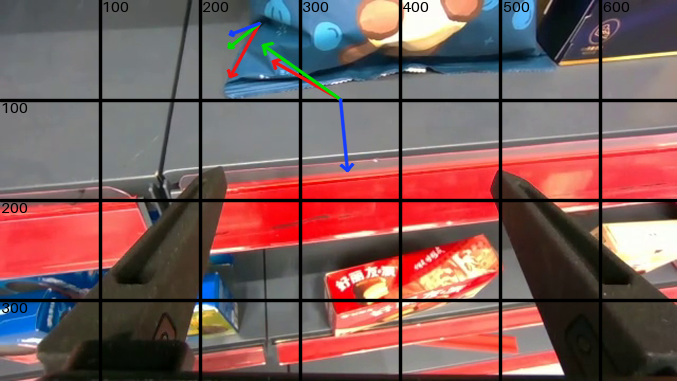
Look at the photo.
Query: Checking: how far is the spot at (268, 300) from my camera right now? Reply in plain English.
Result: Around 21.4 in.
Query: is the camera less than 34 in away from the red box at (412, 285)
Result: yes
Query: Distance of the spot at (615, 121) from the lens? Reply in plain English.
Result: Maybe 7.9 in.
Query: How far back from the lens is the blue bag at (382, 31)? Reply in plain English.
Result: 7.0 in, roughly.
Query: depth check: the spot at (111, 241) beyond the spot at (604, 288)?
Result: yes
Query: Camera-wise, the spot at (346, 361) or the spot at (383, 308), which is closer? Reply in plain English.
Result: The spot at (383, 308) is nearer the lens.
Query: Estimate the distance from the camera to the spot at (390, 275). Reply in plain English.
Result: Roughly 18.0 in from the viewpoint.
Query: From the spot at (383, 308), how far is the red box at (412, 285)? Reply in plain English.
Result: They're about 1.9 in apart.
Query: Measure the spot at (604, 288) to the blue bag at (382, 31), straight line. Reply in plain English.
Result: Looks like 6.0 in.
